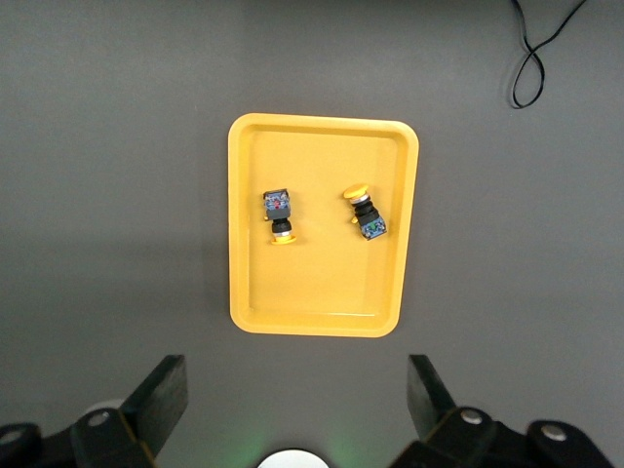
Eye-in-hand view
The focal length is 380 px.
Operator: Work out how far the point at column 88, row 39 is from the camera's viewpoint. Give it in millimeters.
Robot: 512 mm
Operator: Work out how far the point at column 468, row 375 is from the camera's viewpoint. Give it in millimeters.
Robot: 653 mm
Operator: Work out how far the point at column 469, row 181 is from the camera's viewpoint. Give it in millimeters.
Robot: 564 mm
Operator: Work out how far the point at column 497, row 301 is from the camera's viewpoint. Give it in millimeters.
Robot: 616 mm
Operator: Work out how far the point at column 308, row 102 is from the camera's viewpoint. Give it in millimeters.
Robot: 534 mm
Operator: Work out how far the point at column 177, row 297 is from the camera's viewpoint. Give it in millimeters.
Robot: 613 mm
